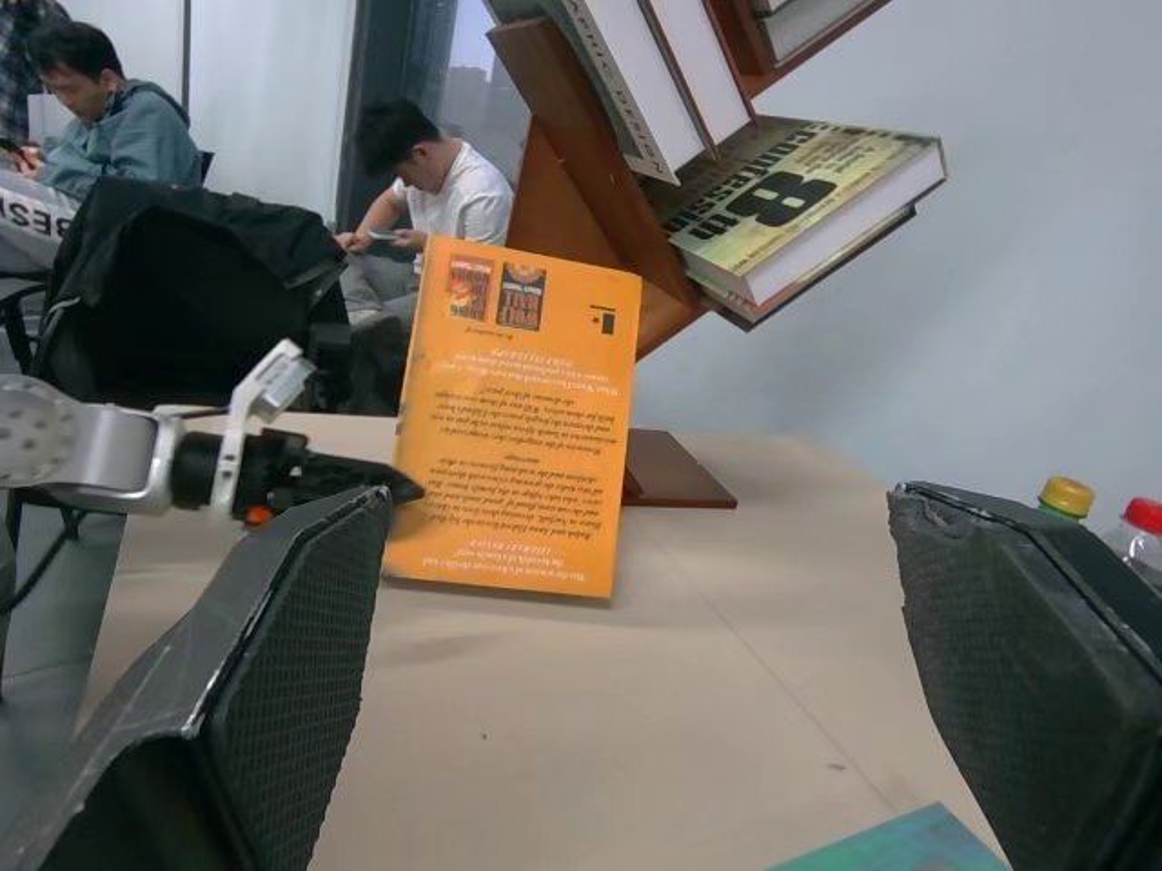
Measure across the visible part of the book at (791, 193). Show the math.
True size ≈ 16.9 cm
Edge pixels: (683, 256), (896, 132)
Size in the image = √((896 − 683)² + (256 − 132)²) = 246 px
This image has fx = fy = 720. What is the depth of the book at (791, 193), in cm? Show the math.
Depth = focal length × true size / size in the image = 720 × 16.9 / 246 = 49.5 cm
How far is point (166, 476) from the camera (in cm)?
41.4
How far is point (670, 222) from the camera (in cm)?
59.4
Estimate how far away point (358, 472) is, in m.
0.45
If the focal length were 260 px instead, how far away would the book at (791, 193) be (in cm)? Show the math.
Depth = focal length × true size / size in the image = 260 × 16.9 / 246 = 17.9 cm
